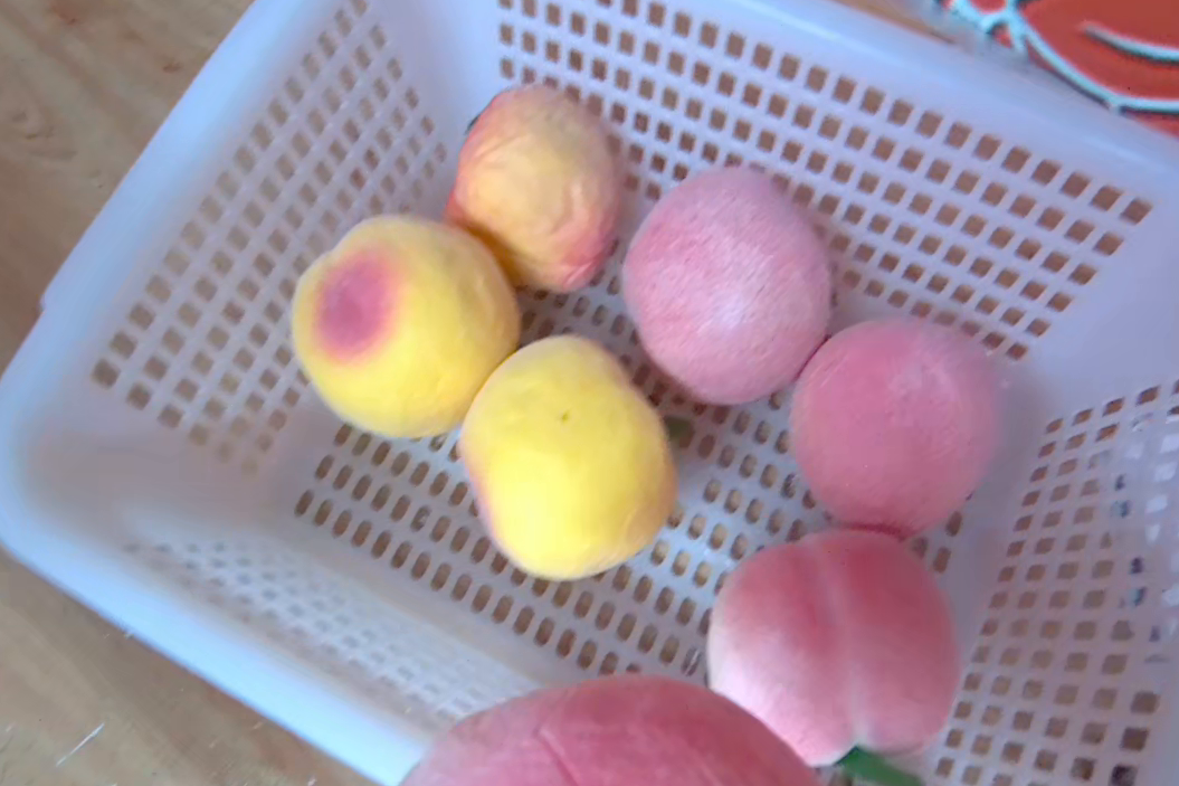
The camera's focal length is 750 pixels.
**Question:** If the redder pink peach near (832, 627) gets towed away from the middle of the image, which side goes last, right or left?
**Answer:** Left

**Question:** If you ran np.fliplr on the photo, which side would the redder pink peach appear on, right or left?
**Answer:** Left

